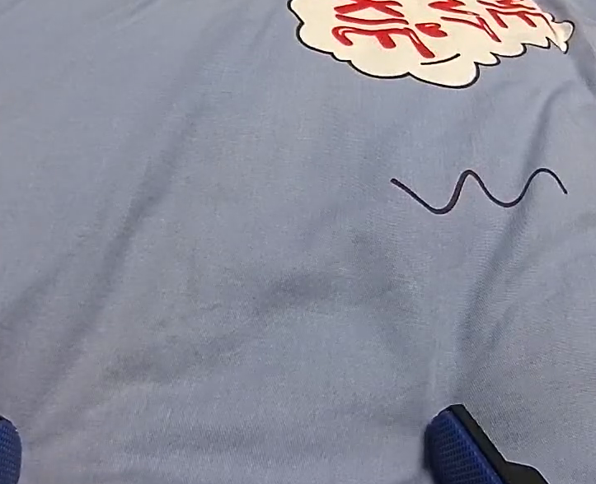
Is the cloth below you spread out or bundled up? Spread out, slightly wrinkled
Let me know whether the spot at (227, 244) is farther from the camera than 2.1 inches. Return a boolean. True
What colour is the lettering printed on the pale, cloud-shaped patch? Red
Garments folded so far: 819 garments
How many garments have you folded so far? You have folded 819 garments so far.
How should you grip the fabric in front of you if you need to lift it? Pinch a fold gently
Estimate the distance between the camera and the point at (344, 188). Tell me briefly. Around 5.1 inches.
